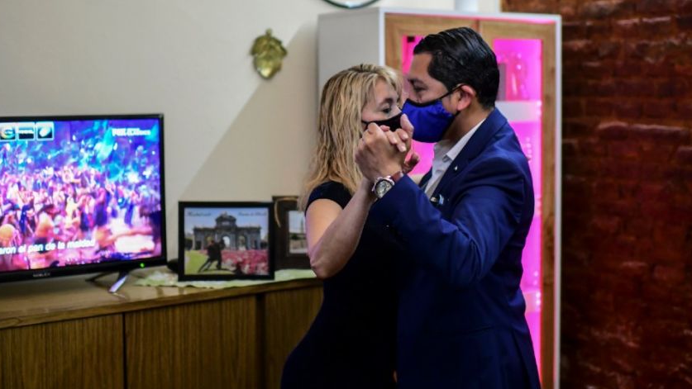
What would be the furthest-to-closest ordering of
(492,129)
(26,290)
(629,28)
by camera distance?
(629,28)
(26,290)
(492,129)

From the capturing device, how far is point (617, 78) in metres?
3.93

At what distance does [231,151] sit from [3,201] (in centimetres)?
101

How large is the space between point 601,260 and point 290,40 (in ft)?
5.28

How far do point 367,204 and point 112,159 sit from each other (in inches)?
56.8

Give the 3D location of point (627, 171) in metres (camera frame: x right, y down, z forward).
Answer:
(1.16, -0.10, 3.91)

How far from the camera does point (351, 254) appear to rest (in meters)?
2.21

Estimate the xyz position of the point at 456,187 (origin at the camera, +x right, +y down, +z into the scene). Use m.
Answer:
(0.23, -0.01, 2.01)

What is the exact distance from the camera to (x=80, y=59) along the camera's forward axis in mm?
3406

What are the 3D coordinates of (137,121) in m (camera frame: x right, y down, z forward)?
(-0.72, -0.25, 3.26)

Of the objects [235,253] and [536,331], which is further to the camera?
[536,331]

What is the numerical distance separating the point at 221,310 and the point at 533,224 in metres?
1.40

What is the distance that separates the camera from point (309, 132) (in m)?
3.97

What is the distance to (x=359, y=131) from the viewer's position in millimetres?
2421

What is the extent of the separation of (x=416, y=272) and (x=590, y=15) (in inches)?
89.4

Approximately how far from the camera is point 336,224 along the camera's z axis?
2.17m

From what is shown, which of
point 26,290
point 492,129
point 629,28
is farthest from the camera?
point 629,28

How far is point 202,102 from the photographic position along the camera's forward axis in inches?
145

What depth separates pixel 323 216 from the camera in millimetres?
2309

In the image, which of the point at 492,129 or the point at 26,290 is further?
the point at 26,290

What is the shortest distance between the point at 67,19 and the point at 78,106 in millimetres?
310

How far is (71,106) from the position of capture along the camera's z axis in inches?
134

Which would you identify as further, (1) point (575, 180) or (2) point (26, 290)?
(1) point (575, 180)
